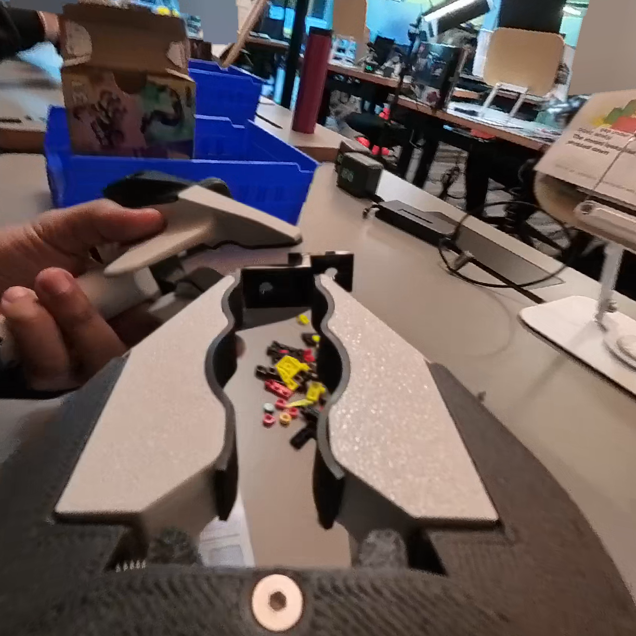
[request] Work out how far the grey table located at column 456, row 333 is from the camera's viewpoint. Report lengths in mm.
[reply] Roughly 459 mm.
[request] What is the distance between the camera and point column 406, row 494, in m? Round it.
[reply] Roughly 0.07 m.
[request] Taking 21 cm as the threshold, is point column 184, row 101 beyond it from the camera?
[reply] Yes.
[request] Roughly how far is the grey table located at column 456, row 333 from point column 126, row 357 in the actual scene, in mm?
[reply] Roughly 412 mm.
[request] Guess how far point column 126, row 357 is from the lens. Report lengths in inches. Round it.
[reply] Roughly 4 in.
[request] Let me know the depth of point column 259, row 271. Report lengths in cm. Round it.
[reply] Roughly 14 cm.
